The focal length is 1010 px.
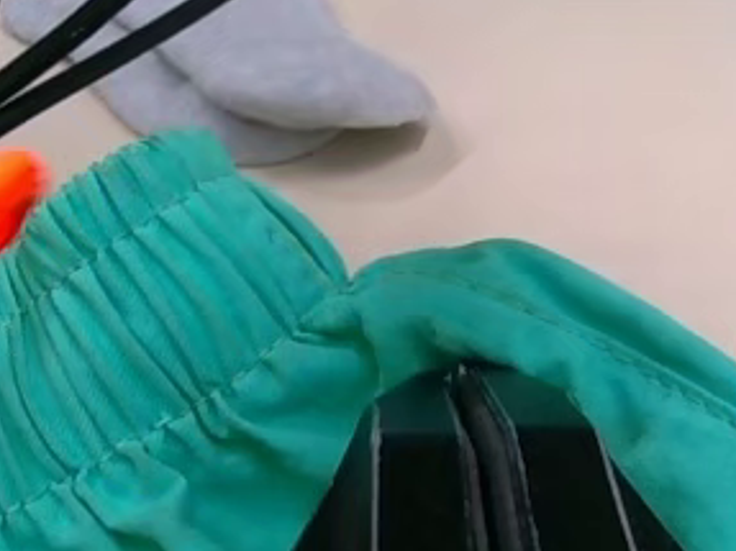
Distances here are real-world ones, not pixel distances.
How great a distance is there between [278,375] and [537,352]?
2.7 centimetres

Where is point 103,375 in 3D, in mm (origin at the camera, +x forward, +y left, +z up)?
(108, 28, -11)

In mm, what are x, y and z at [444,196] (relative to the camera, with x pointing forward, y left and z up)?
(323, -25, 25)

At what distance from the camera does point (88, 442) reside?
0.108m

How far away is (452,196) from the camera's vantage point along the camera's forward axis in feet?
1.061

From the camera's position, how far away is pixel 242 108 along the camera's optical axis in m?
0.343

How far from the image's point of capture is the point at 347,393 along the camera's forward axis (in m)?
0.105

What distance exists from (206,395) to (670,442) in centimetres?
4.8

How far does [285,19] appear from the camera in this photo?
1.335 feet

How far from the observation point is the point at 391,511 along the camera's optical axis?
68 millimetres

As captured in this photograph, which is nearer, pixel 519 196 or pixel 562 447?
pixel 562 447

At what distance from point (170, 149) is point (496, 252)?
0.125 ft

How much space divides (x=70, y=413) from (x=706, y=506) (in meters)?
0.066

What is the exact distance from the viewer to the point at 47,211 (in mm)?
113

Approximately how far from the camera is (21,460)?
10.8 cm

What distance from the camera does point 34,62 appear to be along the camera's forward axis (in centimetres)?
17.3

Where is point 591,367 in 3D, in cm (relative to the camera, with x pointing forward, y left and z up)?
(10.0, -2.2, -0.9)

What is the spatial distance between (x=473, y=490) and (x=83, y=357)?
0.175 ft
